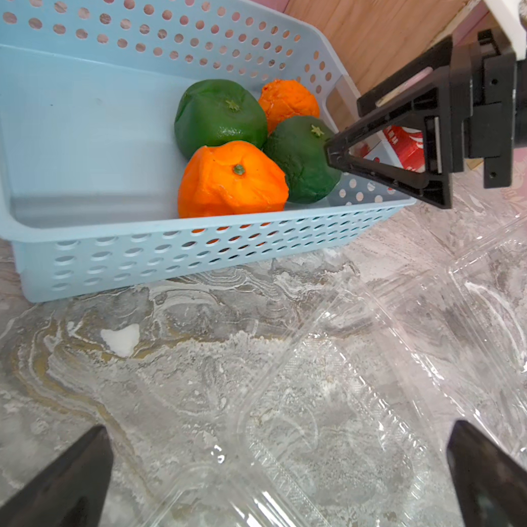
Prompt: Could you work out how far sideways the hand needs to shift to line up with the light-blue basket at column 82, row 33? Use centimeters. No need to be exact.
Response: Left by 15 centimetres.

Prompt: How deep is the light-blue basket relative to the fingertips, in the gripper's pointing direction? Use centimeters. No need to be exact.
Response: About 24 centimetres.

